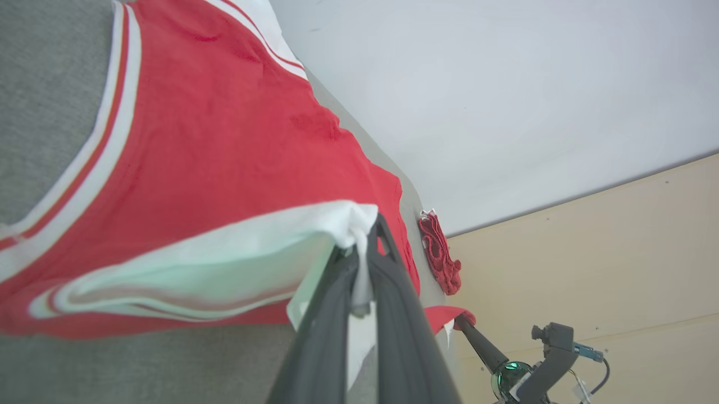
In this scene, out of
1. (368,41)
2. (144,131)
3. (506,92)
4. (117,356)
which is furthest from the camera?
(506,92)

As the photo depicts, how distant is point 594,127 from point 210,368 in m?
1.149

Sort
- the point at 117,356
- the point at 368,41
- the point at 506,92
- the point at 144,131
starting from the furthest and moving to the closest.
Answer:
the point at 506,92, the point at 368,41, the point at 144,131, the point at 117,356

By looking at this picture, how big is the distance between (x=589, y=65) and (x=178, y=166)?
3.040ft

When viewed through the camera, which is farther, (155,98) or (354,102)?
(354,102)

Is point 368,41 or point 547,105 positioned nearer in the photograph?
point 368,41

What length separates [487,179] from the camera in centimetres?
99.4

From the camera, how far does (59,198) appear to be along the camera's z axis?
118 millimetres

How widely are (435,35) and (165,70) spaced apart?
1.810 ft

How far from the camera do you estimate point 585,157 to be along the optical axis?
96.2 cm

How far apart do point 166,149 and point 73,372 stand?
130mm

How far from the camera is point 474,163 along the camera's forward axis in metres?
0.915

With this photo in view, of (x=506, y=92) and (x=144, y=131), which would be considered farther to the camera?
(x=506, y=92)

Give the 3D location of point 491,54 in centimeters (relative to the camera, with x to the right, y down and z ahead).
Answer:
(30.4, -37.1, 61.1)

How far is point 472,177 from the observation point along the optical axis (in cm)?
97.4

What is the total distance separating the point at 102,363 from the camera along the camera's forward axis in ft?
0.406

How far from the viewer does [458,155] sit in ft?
2.872

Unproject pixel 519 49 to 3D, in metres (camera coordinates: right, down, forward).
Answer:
(0.367, -0.383, 0.607)

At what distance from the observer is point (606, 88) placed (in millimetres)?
723

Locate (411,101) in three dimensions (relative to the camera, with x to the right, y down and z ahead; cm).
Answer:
(13.1, -29.0, 68.9)

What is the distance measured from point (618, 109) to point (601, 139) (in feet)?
0.428

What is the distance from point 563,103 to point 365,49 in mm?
600

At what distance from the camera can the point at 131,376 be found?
13.2 centimetres
